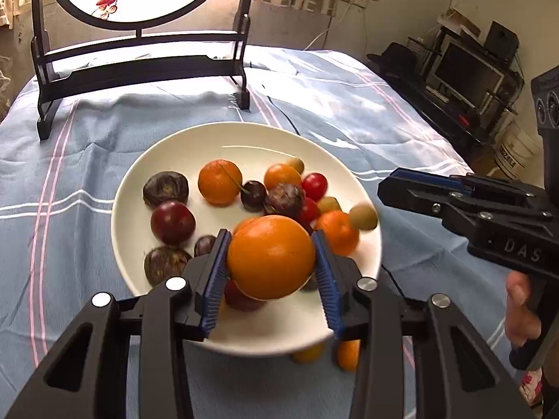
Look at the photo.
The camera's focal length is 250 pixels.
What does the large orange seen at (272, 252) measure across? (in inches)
1.5 in.

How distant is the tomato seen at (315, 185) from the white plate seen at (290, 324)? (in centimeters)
14.3 cm.

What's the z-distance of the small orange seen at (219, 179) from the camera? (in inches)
9.2 in.

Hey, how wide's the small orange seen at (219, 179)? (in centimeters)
4.1 cm.

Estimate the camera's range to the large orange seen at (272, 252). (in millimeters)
97 mm.

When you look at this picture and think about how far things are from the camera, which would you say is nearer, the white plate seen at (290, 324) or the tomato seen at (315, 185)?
The white plate.

